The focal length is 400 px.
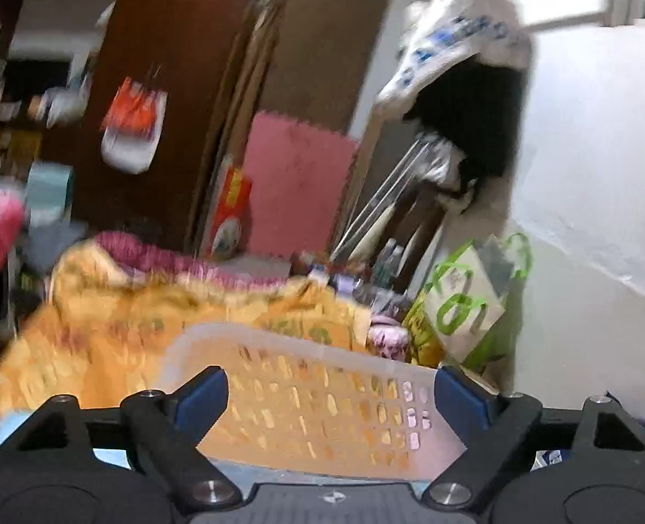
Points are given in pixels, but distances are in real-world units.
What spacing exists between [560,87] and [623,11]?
0.34 metres

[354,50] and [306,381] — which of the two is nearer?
[306,381]

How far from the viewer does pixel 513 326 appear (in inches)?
40.04

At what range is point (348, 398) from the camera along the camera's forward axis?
326 millimetres

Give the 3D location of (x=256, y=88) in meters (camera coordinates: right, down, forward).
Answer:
(-0.422, -1.109, 2.379)

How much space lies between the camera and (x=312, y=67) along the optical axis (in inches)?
98.30

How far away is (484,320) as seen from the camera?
0.91 metres

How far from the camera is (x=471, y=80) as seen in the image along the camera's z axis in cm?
109.2

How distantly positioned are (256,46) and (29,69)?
158.9 centimetres

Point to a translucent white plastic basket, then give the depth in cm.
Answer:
(308,373), 32.1 cm

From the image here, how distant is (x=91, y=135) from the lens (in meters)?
1.97

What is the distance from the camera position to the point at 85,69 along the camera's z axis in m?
2.23

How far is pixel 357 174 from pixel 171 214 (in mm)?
1271

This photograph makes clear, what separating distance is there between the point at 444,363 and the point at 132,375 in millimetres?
794

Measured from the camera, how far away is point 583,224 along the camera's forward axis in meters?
0.84

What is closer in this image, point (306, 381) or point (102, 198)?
point (306, 381)

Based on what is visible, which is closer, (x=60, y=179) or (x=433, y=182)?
(x=433, y=182)

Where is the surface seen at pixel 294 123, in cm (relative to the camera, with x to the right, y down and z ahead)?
(-18.5, -91.5, 256.0)
